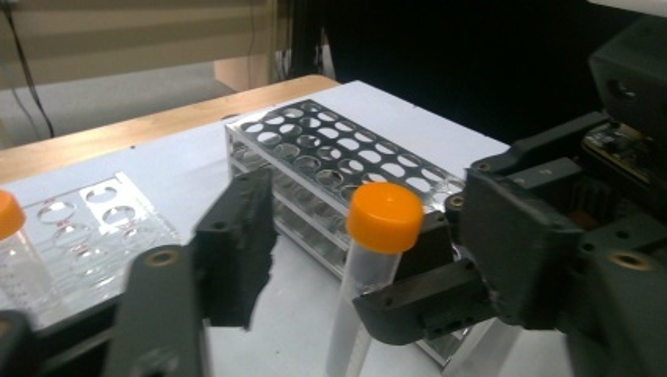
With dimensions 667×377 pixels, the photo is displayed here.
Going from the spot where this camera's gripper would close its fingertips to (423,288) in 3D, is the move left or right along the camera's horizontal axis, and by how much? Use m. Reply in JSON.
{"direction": "right", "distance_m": 0.018}

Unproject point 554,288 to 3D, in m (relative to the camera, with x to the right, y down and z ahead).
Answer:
(0.045, 0.020, 0.069)

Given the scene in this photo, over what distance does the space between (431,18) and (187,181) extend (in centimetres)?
103.9

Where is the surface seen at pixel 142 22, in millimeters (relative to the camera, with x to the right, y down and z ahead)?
(-744, -648, 1320)

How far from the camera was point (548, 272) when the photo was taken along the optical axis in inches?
2.65

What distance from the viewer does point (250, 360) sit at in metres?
0.21

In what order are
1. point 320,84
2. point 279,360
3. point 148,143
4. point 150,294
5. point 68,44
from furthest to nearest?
point 68,44 → point 320,84 → point 148,143 → point 279,360 → point 150,294

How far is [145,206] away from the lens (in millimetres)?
205

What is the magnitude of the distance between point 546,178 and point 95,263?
0.684 feet

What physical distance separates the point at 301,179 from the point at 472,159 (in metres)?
0.29

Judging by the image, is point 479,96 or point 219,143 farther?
point 479,96

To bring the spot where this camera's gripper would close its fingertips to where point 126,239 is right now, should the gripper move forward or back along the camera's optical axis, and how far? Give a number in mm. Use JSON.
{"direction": "forward", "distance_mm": 73}

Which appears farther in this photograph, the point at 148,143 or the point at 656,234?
the point at 148,143

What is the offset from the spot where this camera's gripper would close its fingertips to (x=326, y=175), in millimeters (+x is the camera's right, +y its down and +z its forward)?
(-15, -17, 136)

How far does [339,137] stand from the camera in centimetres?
29.3

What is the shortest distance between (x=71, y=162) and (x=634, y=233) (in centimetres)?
46.4

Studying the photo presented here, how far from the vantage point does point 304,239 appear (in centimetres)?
27.6

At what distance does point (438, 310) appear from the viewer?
4.12 inches

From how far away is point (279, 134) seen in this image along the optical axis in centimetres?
28.7

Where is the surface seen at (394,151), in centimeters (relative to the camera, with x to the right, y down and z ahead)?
(5.1, -3.1, 29.0)

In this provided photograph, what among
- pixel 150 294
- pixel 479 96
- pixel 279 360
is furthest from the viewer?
pixel 479 96

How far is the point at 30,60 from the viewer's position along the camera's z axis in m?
1.14

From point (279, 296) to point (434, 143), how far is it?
0.31 m

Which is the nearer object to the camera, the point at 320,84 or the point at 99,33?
the point at 320,84

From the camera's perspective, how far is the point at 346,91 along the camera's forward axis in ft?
1.87

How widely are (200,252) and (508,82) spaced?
43.90 inches

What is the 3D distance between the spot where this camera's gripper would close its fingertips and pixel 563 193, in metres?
0.08
